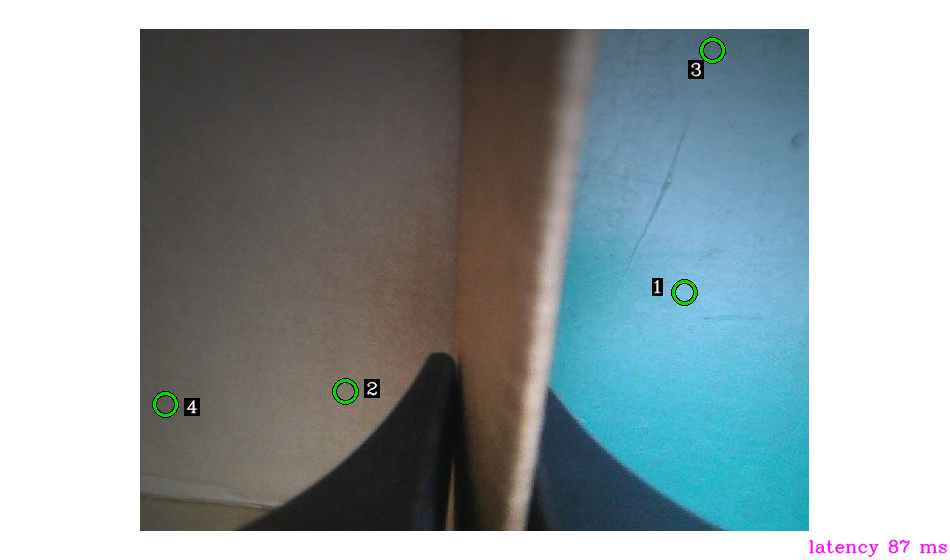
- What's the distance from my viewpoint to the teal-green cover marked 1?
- 15.8 cm
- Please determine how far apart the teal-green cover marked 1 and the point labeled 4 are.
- 17.1 cm
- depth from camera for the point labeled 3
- 14.1 cm
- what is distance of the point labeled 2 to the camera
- 16.8 cm
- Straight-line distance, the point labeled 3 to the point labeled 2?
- 14.8 cm
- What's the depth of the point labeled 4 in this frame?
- 17.3 cm
